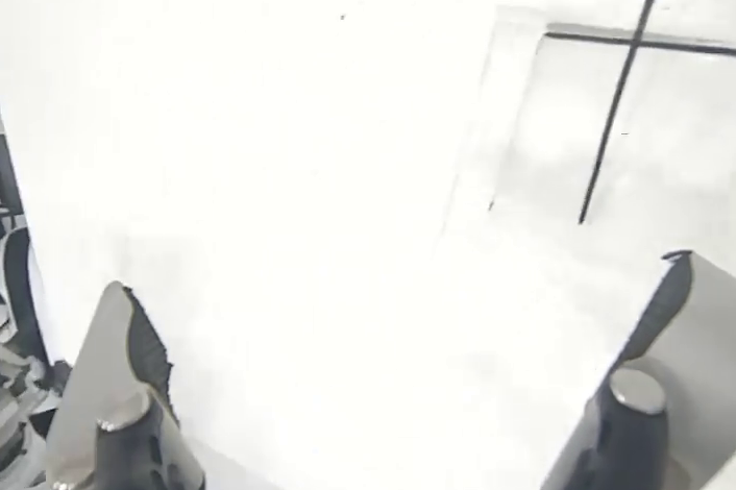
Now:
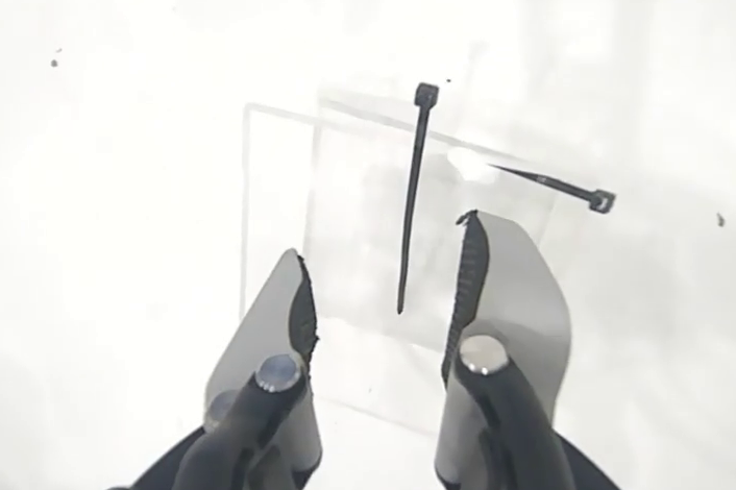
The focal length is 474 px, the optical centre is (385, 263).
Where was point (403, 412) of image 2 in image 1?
[567, 324]
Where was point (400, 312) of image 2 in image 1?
[582, 222]
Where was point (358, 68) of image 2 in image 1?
out of view
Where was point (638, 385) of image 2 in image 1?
out of view
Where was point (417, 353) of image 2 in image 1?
[591, 263]
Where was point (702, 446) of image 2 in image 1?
out of view
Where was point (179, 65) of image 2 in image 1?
[433, 3]
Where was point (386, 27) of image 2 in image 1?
out of view
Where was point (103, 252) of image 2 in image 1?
[336, 162]
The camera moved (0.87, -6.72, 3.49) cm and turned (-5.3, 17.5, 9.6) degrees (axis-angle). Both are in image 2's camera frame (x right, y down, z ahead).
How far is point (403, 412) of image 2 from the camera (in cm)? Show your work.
In image 1: (567, 324)
Lens distortion: small
Corrected for the turn = (567, 324) rotated by (5.3, -17.5, -9.6) degrees = (417, 260)
Shift in y = 260 - 412 = -152 px
Pixels from centre = 260 - 263 = -3 px
Depth = (focal length * move down - pixels from centre * move ahead) / shift = (474 * (-6.72) - (-3) * 3.49) / (-152) = (-3185.28 - (-10.47)) / (-152) = -3174.81 / (-152) = 20.9 cm
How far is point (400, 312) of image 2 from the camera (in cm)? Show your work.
In image 1: (582, 222)
Lens distortion: small
Corrected for the turn = (582, 222) rotated by (5.3, -17.5, -9.6) degrees = (417, 163)
Shift in y = 163 - 312 = -149 px
Pixels from centre = 163 - 263 = -100 px
Depth = (focal length * move down - pixels from centre * move ahead) / shift = (474 * (-6.72) - (-100) * 3.49) / (-149) = (-3185.28 - (-349)) / (-149) = -2836.28 / (-149) = 19.0 cm
